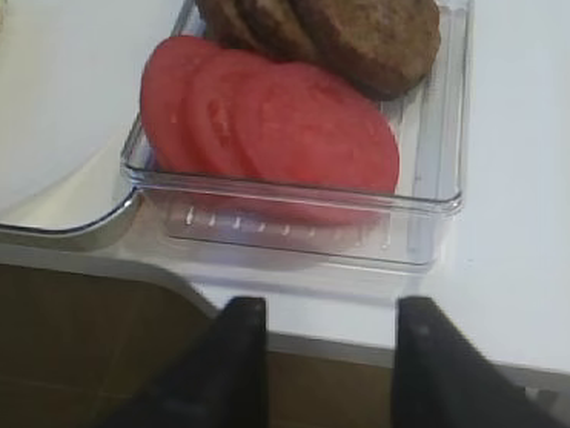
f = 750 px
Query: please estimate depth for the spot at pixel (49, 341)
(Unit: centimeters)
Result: 119.4 centimeters.
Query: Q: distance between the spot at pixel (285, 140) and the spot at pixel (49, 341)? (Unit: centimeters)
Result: 98.0 centimeters.
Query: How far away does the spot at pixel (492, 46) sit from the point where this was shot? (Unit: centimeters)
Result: 39.2 centimeters.
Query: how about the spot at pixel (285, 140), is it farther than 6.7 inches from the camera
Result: Yes.
